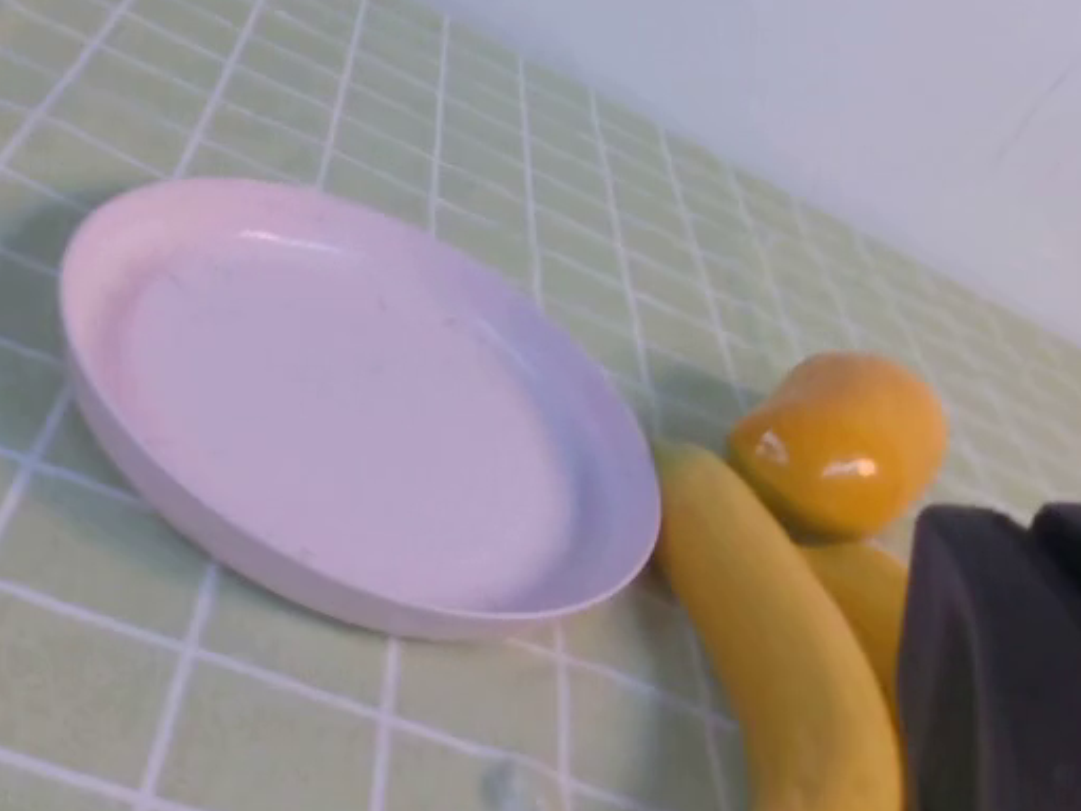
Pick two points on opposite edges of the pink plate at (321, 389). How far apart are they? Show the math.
Real size ≈ 17.7 cm
Opposite edges: (65, 262), (640, 567)
Apparent size = √((640 − 65)² + (567 − 262)²) = 651 px
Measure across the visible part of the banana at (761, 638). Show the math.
Real size ≈ 3.7 cm
Opposite edges: (713, 657), (837, 610)
Apparent size = √((837 − 713)² + (657 − 610)²) = 133 px
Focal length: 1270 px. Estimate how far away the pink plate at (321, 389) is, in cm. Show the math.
Depth = focal length × real size ÷ apparent size = 1270 × 17.7 ÷ 651 = 34.5 cm
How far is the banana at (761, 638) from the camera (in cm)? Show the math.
Depth = focal length × real size ÷ apparent size = 1270 × 3.7 ÷ 133 = 35.3 cm
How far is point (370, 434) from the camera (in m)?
0.374
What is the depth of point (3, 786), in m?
0.234
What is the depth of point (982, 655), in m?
0.086
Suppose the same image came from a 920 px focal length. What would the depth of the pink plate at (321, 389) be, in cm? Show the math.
Depth = focal length × real size ÷ apparent size = 920 × 17.7 ÷ 651 = 25.0 cm
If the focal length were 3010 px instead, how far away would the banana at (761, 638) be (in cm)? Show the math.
Depth = focal length × real size ÷ apparent size = 3010 × 3.7 ÷ 133 = 83.7 cm
